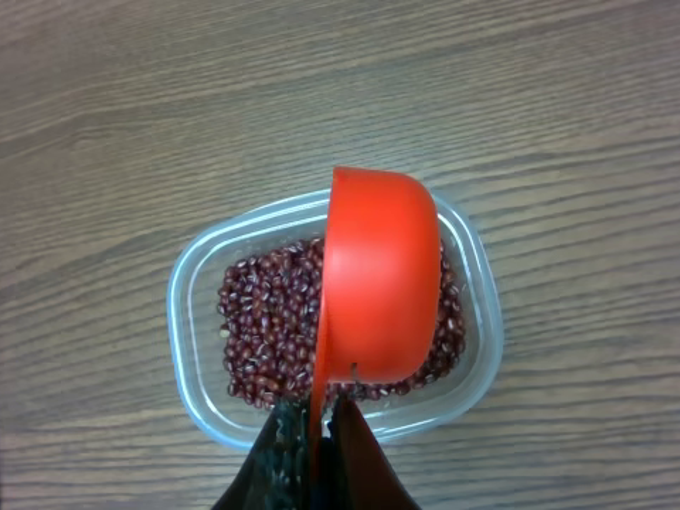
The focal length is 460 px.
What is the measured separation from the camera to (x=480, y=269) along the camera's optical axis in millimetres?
213

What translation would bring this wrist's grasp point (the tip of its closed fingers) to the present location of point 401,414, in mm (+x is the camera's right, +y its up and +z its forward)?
(31, -39, 119)

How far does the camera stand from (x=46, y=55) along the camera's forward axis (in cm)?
35.0

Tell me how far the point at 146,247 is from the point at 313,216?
147 mm

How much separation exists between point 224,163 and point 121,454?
0.678 ft

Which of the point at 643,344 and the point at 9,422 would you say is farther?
the point at 9,422

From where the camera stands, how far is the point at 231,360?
257 mm

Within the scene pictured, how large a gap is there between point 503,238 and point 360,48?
0.159 meters

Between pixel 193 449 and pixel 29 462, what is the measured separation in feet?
0.397

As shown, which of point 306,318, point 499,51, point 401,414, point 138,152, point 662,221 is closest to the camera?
point 401,414

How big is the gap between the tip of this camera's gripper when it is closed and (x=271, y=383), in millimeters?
161

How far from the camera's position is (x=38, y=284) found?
0.325 meters

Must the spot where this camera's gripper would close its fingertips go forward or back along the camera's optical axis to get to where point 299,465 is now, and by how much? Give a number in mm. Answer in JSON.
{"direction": "back", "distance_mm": 30}

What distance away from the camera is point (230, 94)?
0.323 meters

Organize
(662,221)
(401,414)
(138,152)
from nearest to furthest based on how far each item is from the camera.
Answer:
(401,414) < (662,221) < (138,152)

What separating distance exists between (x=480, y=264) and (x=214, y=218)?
182mm

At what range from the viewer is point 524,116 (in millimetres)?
292

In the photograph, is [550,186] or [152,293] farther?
[152,293]

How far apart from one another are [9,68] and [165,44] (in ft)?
0.438

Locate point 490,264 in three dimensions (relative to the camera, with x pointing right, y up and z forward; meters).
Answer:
(0.092, -0.006, 0.283)

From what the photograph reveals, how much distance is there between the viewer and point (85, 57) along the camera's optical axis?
0.344m

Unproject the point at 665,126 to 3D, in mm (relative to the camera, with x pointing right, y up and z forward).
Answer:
(196, 77, 279)

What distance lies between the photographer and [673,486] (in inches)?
10.01

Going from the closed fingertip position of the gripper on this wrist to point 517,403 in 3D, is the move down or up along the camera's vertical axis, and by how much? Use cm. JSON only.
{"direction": "down", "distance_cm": 5.2}

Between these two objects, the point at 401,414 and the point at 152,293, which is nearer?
the point at 401,414

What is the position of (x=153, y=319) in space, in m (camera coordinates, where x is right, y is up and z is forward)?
(-0.126, -0.044, 0.309)

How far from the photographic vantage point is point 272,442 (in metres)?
0.071
